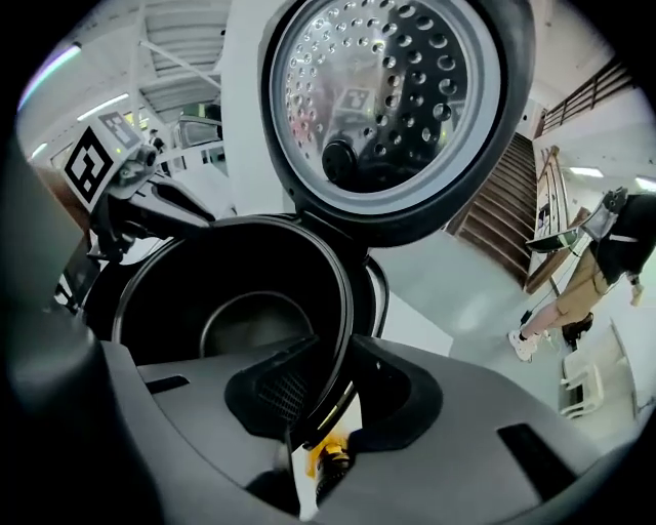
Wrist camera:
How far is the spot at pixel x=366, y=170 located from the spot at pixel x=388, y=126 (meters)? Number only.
0.043
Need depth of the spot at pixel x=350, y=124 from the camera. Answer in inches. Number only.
4.3
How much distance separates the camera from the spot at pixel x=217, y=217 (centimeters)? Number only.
87.1
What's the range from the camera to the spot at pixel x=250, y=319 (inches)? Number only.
6.7
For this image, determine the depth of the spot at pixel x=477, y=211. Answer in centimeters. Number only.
168.4
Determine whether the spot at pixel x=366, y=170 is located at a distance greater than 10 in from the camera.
nope
